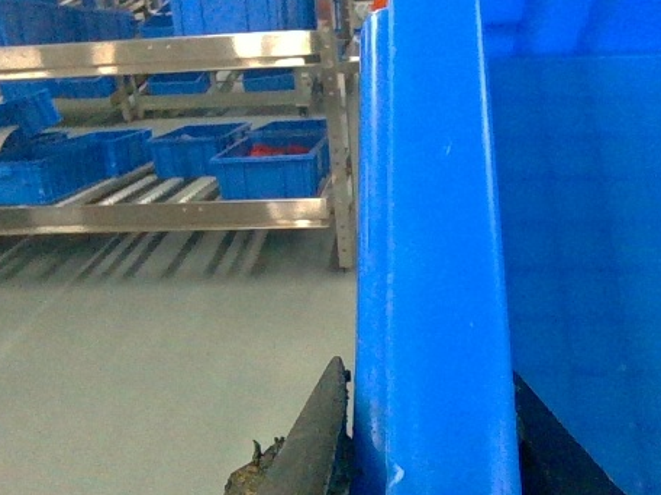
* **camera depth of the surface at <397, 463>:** 2.7 inches
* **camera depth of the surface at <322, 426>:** 3.2 inches
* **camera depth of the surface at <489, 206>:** 3.1 inches
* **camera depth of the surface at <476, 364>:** 2.8 inches
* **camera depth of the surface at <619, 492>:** 2.6 inches
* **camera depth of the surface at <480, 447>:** 2.6 inches
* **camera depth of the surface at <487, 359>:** 2.8 inches
